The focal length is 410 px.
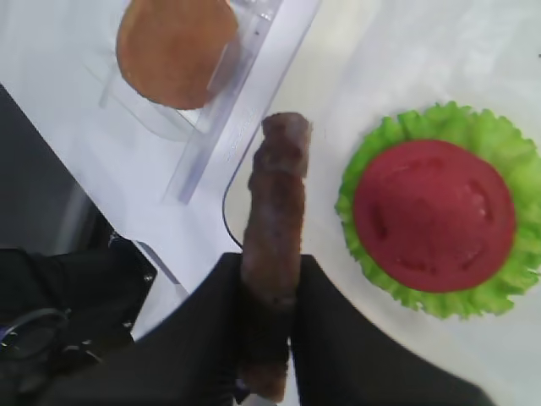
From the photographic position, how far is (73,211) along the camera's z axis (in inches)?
74.22

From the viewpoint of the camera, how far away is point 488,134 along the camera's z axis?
0.216 m

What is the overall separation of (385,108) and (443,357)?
0.156 m

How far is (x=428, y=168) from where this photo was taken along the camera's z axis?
22.5 cm

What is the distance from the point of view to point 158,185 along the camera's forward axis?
413mm

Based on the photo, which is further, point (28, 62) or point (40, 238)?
point (40, 238)

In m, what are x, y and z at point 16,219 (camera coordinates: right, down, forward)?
(-1.049, 0.120, 1.703)

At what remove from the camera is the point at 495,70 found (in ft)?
0.757

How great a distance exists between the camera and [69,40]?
0.506 meters

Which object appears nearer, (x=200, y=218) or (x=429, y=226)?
(x=429, y=226)

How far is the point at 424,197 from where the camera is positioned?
226mm

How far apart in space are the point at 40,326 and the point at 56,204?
1.636 meters

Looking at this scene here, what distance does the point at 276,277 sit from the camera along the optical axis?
0.099 metres

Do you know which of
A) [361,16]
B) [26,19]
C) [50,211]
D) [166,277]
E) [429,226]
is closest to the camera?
[429,226]

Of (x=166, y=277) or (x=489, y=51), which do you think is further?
(x=166, y=277)

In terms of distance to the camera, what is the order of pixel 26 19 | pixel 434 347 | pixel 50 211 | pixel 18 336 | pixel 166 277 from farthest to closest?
1. pixel 50 211
2. pixel 26 19
3. pixel 166 277
4. pixel 18 336
5. pixel 434 347

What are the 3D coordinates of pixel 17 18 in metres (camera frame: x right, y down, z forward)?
(-0.364, -0.245, 0.591)

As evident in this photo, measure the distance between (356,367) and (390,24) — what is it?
0.816 feet

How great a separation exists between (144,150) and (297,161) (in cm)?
34.7

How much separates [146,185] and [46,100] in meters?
0.236

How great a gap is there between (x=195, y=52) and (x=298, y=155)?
0.228 m

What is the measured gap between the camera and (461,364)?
0.794 feet

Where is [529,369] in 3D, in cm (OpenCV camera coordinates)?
(13.7, 9.6, 22.2)
